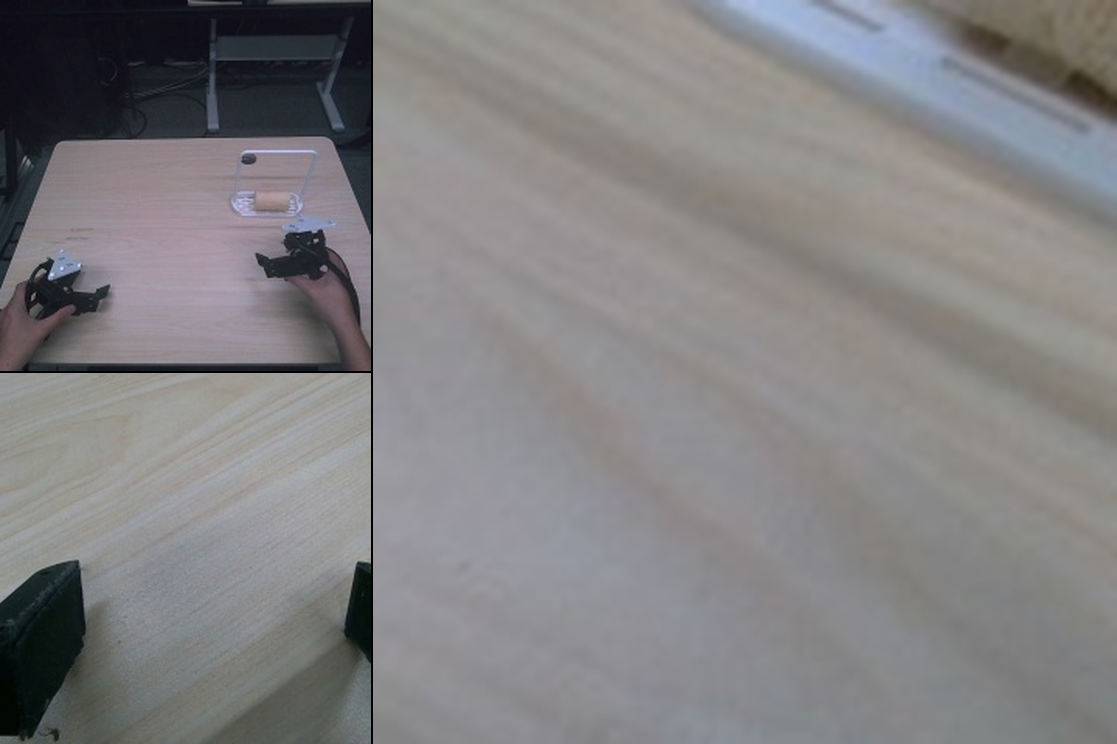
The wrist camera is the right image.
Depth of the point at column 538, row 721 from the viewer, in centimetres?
roughly 14.0 cm
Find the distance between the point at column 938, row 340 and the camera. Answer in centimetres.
roughly 17.7 cm
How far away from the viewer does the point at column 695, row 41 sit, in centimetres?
roughly 20.0 cm
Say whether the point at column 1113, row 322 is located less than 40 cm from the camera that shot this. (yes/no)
yes
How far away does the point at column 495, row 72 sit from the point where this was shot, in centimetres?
roughly 19.0 cm
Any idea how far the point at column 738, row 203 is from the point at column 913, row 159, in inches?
roughly 1.0 in
